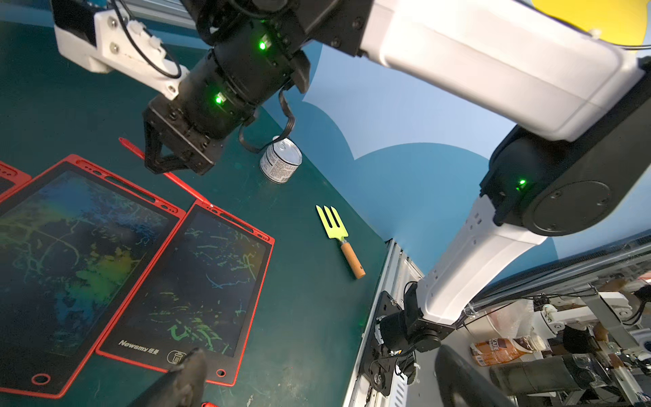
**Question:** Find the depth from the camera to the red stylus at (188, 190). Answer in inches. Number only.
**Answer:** 13.9

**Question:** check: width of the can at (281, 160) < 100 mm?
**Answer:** Yes.

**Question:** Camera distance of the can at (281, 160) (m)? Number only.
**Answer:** 0.453

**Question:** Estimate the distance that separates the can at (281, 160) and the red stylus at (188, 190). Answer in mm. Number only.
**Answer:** 175

